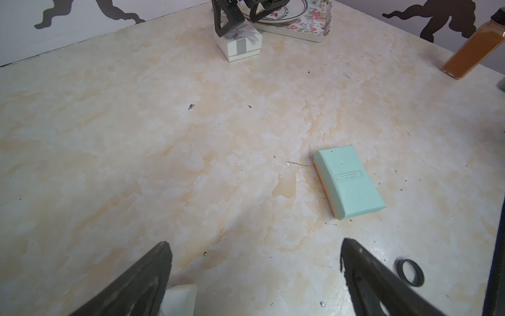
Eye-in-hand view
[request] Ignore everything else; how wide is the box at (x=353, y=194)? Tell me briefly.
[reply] The span of the box at (x=353, y=194) from edge to edge is 53 millimeters.
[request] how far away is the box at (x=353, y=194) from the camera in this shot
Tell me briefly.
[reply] From the viewpoint of this photo, the box at (x=353, y=194) is 200 millimeters away.
